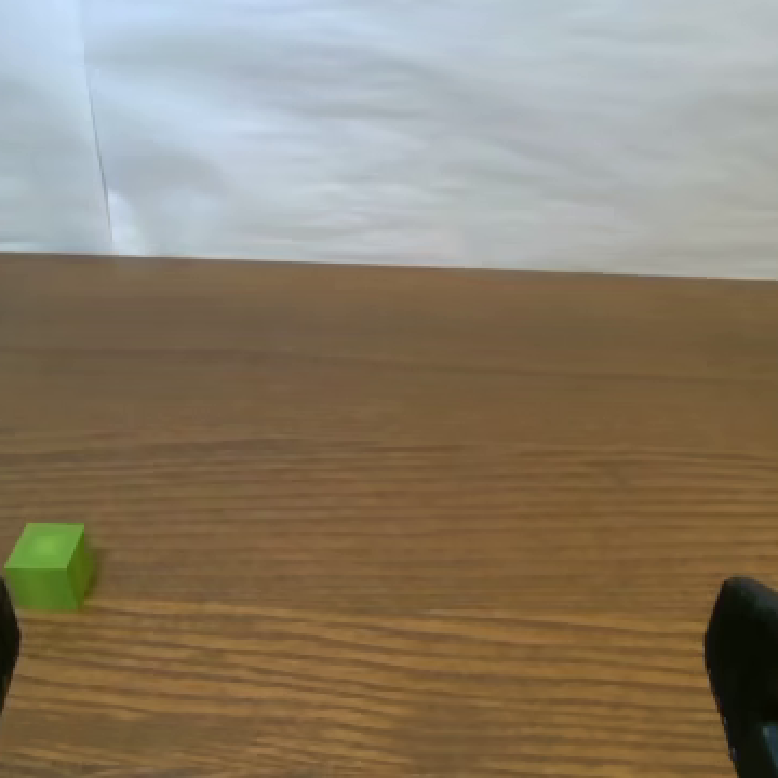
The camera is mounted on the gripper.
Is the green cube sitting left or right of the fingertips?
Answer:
Left.
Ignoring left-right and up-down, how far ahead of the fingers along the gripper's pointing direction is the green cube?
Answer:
15.5 cm.
